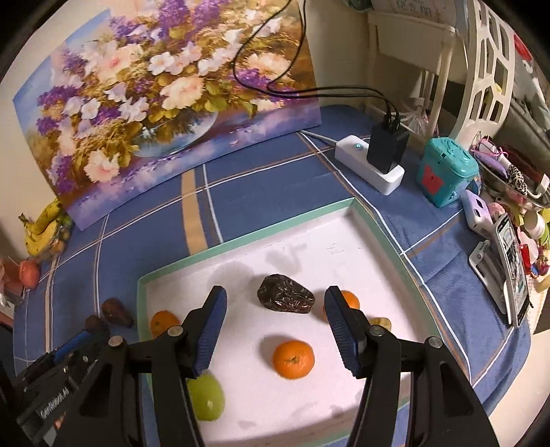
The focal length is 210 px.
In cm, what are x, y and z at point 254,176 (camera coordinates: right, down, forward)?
(-3.1, -9.5, 32.6)

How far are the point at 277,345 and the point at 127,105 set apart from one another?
0.421 metres

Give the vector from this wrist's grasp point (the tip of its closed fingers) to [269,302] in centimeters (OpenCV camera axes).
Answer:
(-0.5, 2.7, 6.6)

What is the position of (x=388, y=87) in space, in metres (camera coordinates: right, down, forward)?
(0.329, -0.426, 0.425)

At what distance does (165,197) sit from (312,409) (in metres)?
0.377

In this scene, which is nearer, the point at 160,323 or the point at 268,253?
the point at 160,323

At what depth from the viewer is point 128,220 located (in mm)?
321

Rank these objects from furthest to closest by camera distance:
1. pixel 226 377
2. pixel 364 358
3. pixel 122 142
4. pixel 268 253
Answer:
pixel 122 142 → pixel 268 253 → pixel 226 377 → pixel 364 358

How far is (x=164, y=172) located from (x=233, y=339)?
319mm

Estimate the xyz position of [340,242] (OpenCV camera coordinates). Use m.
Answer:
(0.081, 0.008, 0.247)

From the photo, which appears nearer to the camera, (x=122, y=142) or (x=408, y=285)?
(x=408, y=285)

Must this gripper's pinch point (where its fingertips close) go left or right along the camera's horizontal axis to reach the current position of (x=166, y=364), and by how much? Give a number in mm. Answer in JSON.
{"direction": "left", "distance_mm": 38}

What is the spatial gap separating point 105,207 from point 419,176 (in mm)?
595

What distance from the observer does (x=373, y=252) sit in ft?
0.760

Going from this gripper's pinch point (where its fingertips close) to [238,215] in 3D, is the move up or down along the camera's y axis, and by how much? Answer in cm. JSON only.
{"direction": "up", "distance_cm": 6.5}

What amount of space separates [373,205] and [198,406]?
1.046ft

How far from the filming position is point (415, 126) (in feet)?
1.187

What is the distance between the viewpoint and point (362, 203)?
0.908 ft

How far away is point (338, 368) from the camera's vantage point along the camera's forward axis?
17.3 cm

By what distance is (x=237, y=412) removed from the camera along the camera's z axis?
0.519ft

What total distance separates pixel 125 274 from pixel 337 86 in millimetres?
595

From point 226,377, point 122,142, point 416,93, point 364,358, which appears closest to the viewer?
point 364,358

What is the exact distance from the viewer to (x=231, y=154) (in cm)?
37.1

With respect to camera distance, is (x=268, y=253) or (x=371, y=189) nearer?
(x=268, y=253)

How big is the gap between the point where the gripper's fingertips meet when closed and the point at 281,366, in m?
0.082

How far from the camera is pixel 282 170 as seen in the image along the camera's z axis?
1.073ft

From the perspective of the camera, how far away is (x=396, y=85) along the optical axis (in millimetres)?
429
